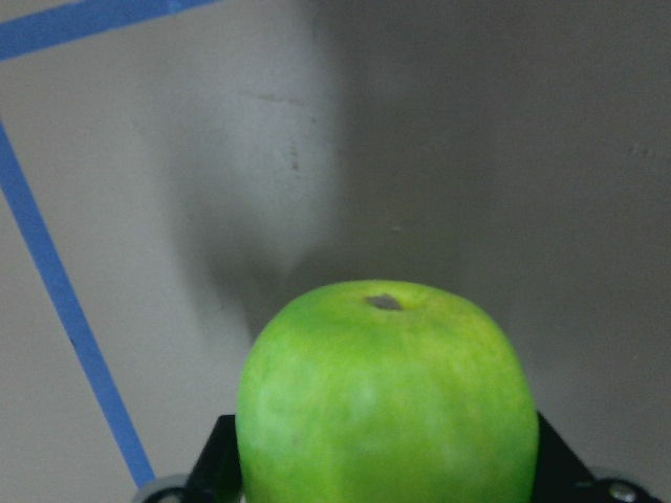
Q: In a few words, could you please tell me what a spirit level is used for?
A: Checking whether a surface is level
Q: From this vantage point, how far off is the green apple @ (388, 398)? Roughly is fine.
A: Estimated at 11 centimetres.
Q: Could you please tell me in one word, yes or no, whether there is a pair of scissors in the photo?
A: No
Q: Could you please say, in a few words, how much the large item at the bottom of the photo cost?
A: Sorry, I can't tell its price.
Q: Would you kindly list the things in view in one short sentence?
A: I can see a round green fruit, blue stripes on a greyish surface, and dark gripper parts at the bottom edge.
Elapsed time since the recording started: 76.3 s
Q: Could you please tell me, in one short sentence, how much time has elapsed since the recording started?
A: 76.3 seconds have elapsed since the recording started.
